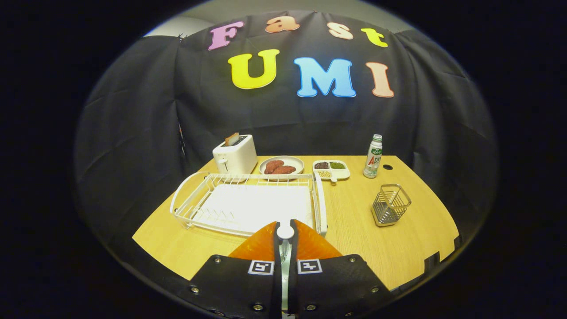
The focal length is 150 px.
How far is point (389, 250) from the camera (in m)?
0.216
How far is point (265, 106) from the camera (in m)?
0.775
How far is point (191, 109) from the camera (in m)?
0.784
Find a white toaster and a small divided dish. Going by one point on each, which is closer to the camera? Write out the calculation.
White toaster: at (234, 155), depth ≈ 51.7 cm
Small divided dish: at (332, 170), depth ≈ 58.1 cm
Depths: 51.7 < 58.1
Closer to the camera: white toaster
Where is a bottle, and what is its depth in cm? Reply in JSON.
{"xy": [374, 157], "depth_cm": 47.9}
